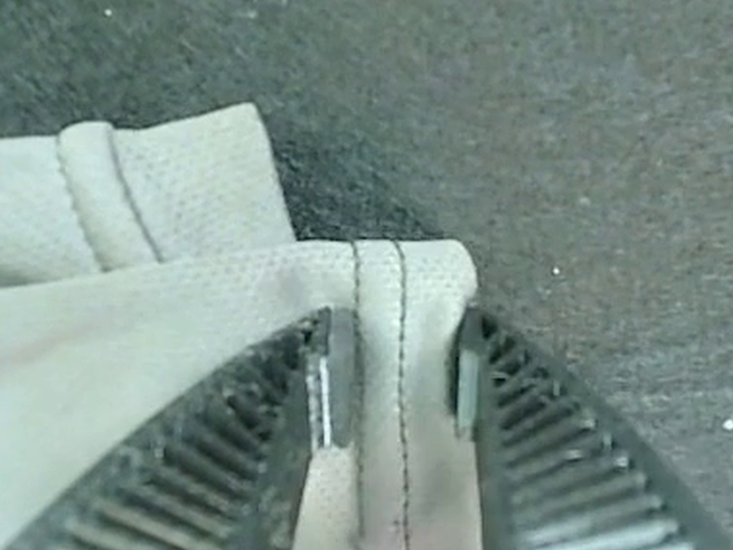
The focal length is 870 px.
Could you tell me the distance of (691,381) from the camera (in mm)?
148

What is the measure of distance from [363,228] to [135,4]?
47 millimetres

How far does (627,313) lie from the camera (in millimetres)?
143

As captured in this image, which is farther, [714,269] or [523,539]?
[714,269]

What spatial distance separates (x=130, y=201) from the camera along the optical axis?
12.4cm

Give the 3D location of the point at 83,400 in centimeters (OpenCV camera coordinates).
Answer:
(-4.3, 1.9, 13.6)

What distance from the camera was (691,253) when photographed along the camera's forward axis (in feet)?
0.460

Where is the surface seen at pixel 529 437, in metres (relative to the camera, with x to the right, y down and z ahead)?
(0.019, 0.018, 0.102)

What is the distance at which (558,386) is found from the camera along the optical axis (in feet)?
0.363

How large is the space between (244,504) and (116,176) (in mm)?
52

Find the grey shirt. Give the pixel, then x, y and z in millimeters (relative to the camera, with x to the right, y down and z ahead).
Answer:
[56, 325], at (-46, 7, 131)

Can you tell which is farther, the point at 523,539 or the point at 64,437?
the point at 64,437

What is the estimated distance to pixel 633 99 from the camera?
13.2cm

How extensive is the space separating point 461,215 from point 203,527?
0.065 metres

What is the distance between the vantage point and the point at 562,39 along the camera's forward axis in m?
0.128

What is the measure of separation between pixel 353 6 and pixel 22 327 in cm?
6.8

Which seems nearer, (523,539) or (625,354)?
(523,539)

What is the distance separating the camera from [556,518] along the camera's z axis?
9.1cm
